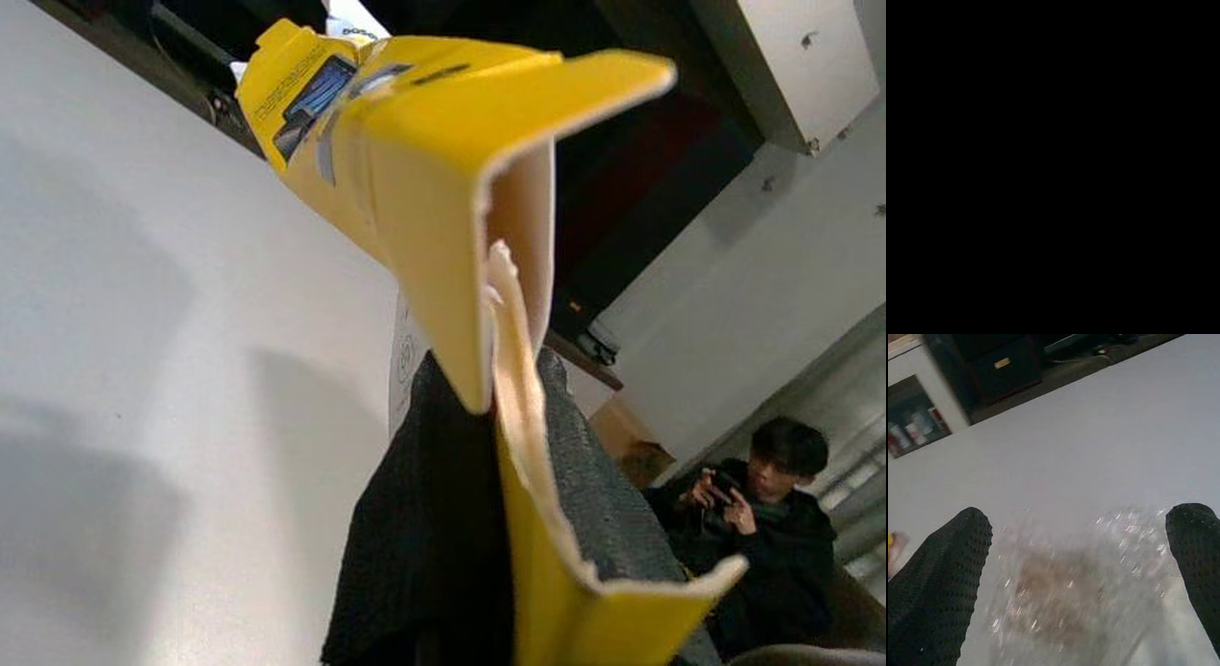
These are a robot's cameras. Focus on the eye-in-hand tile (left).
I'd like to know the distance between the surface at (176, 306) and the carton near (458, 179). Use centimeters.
30.4
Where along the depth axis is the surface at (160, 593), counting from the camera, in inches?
7.8
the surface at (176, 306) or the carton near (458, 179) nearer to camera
carton near (458, 179)
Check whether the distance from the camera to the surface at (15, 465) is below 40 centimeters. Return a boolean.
True
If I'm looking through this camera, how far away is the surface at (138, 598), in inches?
7.6
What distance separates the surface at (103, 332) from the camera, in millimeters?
270
